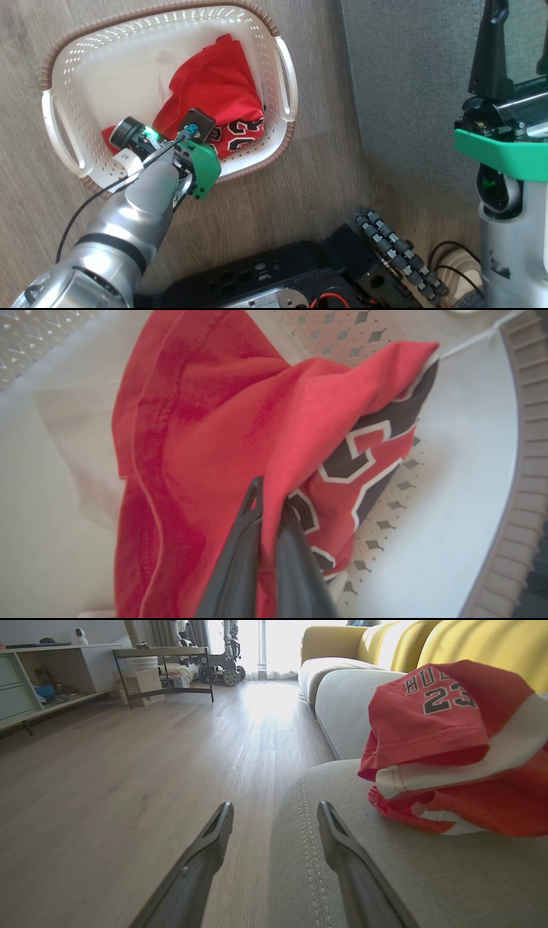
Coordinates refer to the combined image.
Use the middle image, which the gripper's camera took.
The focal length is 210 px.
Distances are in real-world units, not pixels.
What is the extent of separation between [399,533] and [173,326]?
160 mm

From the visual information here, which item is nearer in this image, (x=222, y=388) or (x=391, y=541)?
(x=391, y=541)

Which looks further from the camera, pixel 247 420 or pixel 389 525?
pixel 247 420

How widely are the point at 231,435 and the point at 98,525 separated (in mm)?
96

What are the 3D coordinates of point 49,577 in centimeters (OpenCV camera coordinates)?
(-12.8, 6.9, 11.2)

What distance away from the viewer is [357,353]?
12.7cm

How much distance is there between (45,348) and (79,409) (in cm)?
3.7

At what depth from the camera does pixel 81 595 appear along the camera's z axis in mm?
116

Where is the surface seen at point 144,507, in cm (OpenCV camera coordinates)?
(-7.3, 2.8, 11.8)

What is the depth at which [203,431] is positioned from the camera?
12.1cm

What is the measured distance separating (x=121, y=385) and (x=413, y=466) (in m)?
0.169

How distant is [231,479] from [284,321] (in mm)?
112

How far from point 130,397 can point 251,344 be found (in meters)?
0.081

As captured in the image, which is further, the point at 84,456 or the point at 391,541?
the point at 84,456

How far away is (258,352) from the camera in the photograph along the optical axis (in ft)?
0.454

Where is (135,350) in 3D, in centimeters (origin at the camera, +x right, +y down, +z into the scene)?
(-7.8, -6.1, 11.7)

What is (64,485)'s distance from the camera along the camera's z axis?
11.7 centimetres

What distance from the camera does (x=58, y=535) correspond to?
115mm

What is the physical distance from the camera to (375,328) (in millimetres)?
110

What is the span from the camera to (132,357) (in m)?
0.118

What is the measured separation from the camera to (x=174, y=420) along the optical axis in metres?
0.124
